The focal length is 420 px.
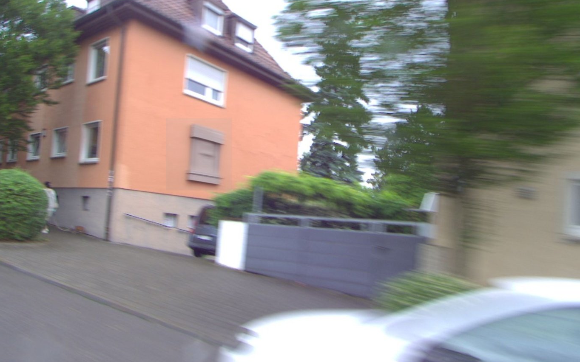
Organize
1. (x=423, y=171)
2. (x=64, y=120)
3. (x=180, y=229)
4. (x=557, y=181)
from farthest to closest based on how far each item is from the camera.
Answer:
(x=64, y=120), (x=180, y=229), (x=557, y=181), (x=423, y=171)

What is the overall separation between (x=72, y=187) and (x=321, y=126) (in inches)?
516

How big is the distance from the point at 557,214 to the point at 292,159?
1476 cm

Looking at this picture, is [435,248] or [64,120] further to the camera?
[64,120]

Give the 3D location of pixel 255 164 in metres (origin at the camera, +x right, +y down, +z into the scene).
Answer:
(-1.58, -0.71, 19.18)

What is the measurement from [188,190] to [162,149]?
1807 millimetres

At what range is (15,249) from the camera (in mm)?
10256

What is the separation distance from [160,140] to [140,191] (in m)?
1.96

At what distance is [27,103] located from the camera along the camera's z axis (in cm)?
1288

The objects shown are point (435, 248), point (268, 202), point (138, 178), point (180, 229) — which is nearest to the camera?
point (435, 248)

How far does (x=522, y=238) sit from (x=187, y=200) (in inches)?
465

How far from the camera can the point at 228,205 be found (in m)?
11.3

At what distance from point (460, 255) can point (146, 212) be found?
12165 millimetres

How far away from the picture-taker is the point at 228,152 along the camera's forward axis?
17.8 meters

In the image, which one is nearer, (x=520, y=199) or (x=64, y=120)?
(x=520, y=199)

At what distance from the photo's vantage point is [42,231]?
461 inches

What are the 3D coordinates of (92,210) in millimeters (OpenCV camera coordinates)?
(-7089, 1024, 14849)

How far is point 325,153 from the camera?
2412 centimetres

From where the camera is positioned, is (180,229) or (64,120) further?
(64,120)

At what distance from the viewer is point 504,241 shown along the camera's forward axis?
25.0 ft

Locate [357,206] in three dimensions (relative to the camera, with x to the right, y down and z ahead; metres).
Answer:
(2.51, 0.93, 15.66)

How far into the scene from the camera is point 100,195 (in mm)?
14616

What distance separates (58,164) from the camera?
16.9m
